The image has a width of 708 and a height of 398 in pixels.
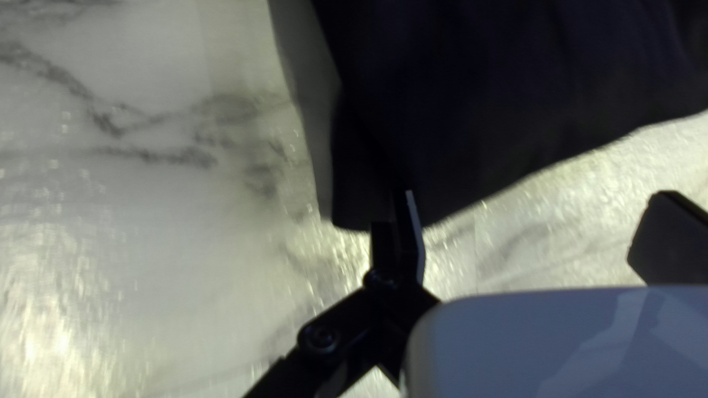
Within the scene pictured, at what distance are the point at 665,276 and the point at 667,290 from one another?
6.5 centimetres

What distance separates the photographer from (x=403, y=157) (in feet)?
0.615

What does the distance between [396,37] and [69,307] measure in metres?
0.180

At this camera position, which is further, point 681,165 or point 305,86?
point 681,165

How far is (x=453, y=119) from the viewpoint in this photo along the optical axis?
0.624ft

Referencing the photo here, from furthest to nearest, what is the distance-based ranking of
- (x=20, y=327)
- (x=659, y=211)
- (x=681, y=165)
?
(x=681, y=165), (x=20, y=327), (x=659, y=211)

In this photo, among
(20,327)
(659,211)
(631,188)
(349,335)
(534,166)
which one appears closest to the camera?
(349,335)

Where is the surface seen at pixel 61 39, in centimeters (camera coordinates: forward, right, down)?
(15.0, -11.1, -6.4)

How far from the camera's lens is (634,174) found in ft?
0.981

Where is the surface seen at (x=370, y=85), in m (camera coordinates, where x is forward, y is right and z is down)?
(0.182, 0.007, -0.056)

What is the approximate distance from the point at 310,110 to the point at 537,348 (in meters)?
0.153

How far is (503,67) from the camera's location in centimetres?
19.4

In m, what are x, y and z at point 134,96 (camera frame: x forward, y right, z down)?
(0.162, -0.090, -0.046)

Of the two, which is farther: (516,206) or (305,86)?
(516,206)

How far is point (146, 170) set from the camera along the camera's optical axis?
0.166 metres

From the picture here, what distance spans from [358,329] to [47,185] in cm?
13.8

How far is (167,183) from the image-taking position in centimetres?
17.0

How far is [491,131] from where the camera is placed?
19.6 cm

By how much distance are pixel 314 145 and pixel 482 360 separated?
0.146m

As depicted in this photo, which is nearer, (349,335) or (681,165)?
(349,335)

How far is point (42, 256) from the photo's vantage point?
0.507ft

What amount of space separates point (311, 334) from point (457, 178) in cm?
12.9

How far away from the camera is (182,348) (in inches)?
7.09
